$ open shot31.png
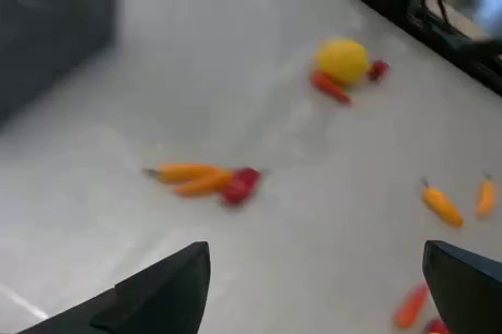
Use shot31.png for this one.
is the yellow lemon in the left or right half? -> right
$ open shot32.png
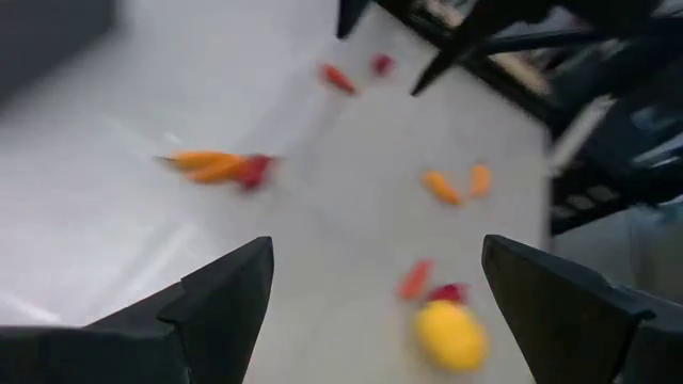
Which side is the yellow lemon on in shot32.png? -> right
